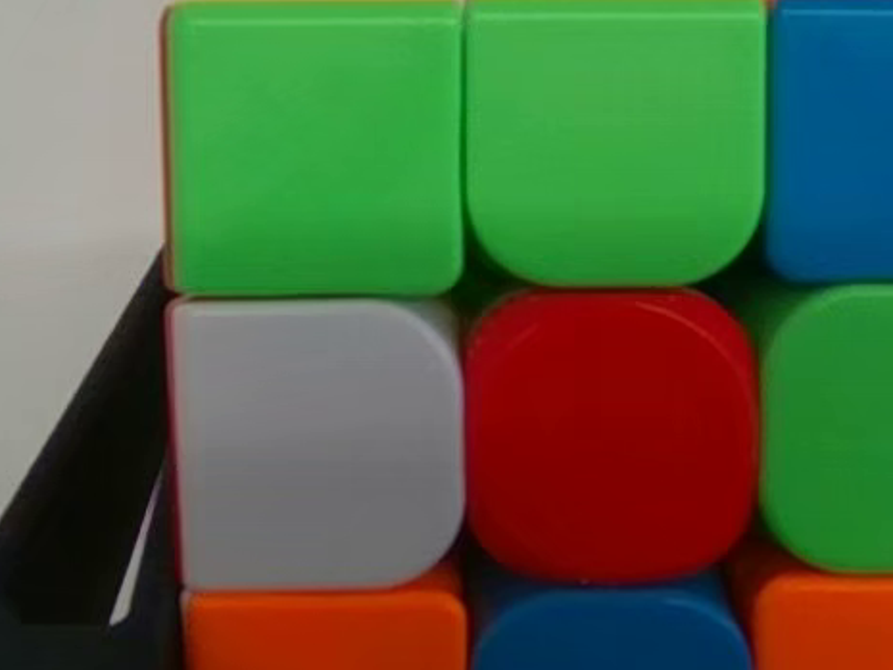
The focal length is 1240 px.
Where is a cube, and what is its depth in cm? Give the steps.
Position in the image: (310, 81)
Endpoints: (165, 149), (459, 146)
Span in pixels = sqrt((459 - 165)^2 + (149 - 146)^2) = 294 px
True span: about 1.9 cm
Distance = focal length * true span / span in pixels = 1240 * 1.9 / 294 = 8.0 cm
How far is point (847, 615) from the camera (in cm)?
8.3
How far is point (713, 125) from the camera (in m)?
0.079
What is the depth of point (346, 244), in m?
0.079
